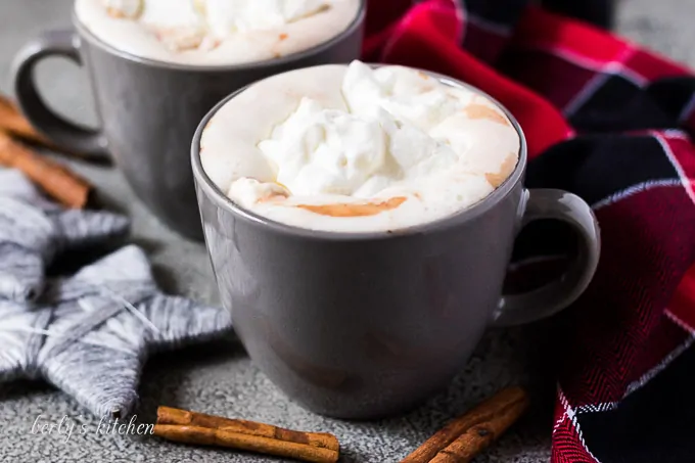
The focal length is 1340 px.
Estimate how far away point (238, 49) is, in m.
0.43
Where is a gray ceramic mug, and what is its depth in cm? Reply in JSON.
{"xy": [381, 290], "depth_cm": 36.1}
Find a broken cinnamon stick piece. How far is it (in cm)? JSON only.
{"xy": [244, 427], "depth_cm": 39.6}
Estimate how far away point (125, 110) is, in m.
0.45
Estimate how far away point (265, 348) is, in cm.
39.2
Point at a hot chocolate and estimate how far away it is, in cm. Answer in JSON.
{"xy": [357, 147], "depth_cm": 37.3}
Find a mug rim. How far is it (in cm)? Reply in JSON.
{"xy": [369, 235], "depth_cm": 34.9}
